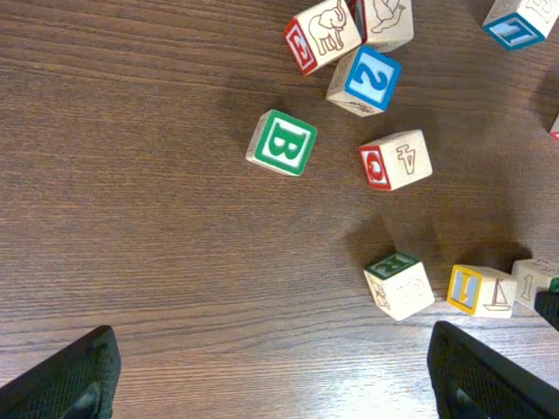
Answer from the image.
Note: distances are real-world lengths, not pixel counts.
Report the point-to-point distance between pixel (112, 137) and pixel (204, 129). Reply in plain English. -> The Euclidean distance from pixel (112, 137) to pixel (204, 129) measures 5.4 centimeters.
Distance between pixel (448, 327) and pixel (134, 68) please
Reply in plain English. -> The direct distance between pixel (448, 327) and pixel (134, 68) works out to 21.3 centimeters.
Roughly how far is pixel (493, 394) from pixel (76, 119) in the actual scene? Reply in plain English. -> Taking depth into account, pixel (493, 394) and pixel (76, 119) are 23.2 centimeters apart.
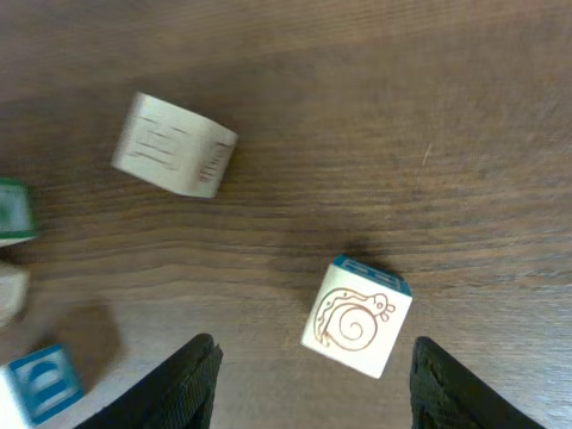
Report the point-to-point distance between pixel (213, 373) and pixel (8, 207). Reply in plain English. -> The Euclidean distance from pixel (213, 373) to pixel (8, 207) measures 15.5 centimeters.
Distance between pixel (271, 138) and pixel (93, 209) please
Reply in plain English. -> The direct distance between pixel (271, 138) and pixel (93, 209) works out to 9.6 centimeters.
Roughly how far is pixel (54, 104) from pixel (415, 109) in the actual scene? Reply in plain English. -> Taking depth into account, pixel (54, 104) and pixel (415, 109) are 17.7 centimeters apart.
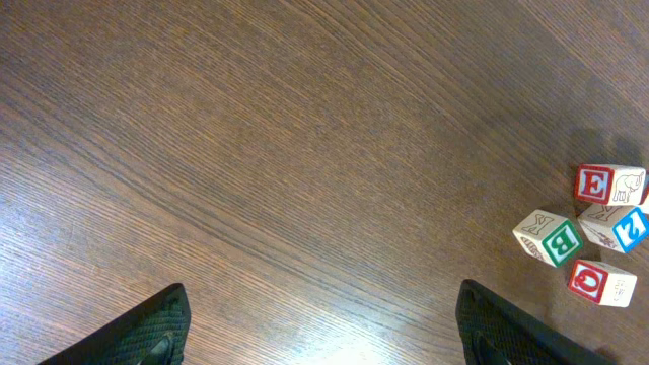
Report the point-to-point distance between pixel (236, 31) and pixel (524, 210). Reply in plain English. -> The Euclidean distance from pixel (236, 31) to pixel (524, 210) measures 26.9 centimeters.
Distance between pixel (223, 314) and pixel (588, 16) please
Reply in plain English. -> The direct distance between pixel (223, 314) and pixel (588, 16) works out to 37.2 centimeters.
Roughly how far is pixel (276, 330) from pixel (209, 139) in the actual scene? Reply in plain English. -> Taking depth into account, pixel (276, 330) and pixel (209, 139) are 15.4 centimeters apart.
